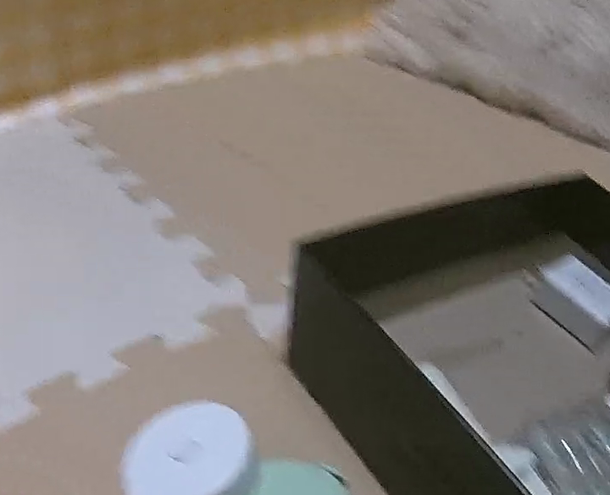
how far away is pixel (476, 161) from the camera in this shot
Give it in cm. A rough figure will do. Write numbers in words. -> forty-nine centimetres
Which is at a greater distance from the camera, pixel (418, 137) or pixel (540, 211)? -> pixel (418, 137)
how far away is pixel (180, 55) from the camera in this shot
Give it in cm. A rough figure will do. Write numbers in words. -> fifty-six centimetres
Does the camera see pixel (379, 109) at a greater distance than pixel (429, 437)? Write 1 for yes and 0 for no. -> 1
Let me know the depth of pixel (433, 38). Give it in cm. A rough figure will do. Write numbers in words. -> sixty centimetres
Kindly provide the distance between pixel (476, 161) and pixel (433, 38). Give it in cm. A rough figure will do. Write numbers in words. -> eighteen centimetres
